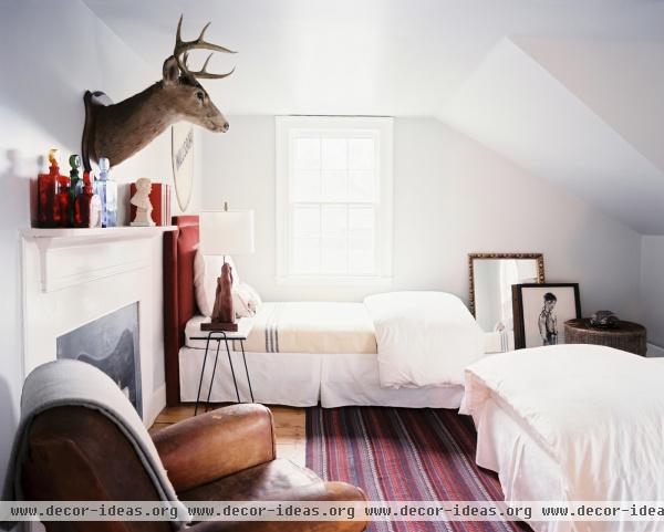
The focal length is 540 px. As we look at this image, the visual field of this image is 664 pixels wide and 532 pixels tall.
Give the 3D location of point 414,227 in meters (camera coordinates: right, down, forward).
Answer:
(0.77, -0.36, 5.08)

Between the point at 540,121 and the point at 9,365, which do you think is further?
the point at 540,121

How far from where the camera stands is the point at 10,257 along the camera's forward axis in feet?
6.32

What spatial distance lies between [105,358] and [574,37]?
119 inches

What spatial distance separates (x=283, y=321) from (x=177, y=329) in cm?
76

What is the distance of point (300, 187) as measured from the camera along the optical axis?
16.7ft

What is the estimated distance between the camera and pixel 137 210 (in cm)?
288

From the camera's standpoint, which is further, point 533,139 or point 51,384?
point 533,139

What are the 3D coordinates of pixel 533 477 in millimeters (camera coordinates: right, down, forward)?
(836, 874, 2248)

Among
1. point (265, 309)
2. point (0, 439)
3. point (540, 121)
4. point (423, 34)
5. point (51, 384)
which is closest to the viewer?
point (51, 384)

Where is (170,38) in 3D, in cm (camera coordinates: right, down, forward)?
(-90, -128, 304)

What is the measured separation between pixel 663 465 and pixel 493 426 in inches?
39.9

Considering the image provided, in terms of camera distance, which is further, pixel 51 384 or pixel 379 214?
pixel 379 214

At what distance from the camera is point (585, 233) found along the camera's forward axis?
507 cm

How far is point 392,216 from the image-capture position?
5.07 meters

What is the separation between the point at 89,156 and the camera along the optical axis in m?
2.59

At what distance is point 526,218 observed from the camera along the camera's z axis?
5078mm

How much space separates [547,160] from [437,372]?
2045mm

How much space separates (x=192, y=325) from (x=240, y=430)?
1.96m

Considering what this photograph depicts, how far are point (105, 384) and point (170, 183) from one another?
107 inches

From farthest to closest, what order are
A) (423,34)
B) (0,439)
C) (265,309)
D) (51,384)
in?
(265,309) → (423,34) → (0,439) → (51,384)

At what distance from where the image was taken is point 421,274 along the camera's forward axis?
5090 mm

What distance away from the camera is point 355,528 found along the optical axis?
4.82ft
